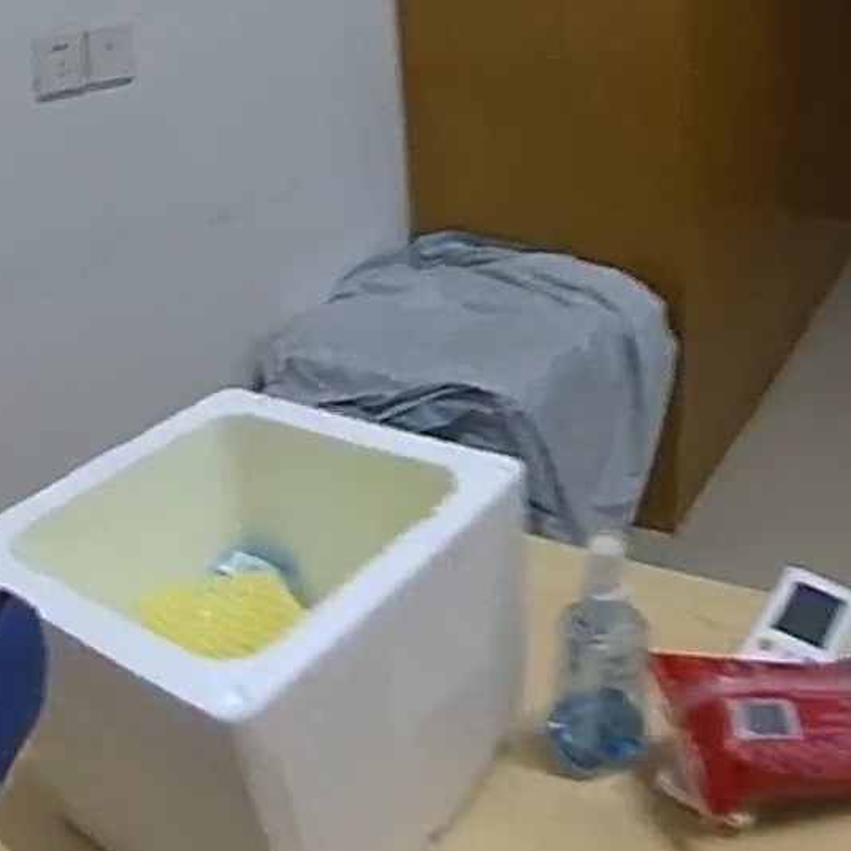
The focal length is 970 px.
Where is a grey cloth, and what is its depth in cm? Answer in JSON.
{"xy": [458, 336], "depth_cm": 158.4}
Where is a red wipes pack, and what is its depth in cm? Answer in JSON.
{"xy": [758, 731], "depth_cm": 37.5}
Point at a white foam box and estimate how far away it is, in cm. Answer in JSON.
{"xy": [282, 788], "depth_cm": 28.4}
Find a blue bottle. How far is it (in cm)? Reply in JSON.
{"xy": [599, 709], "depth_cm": 41.9}
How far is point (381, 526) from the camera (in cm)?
43.4
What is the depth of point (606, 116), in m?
1.690
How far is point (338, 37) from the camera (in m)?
1.706
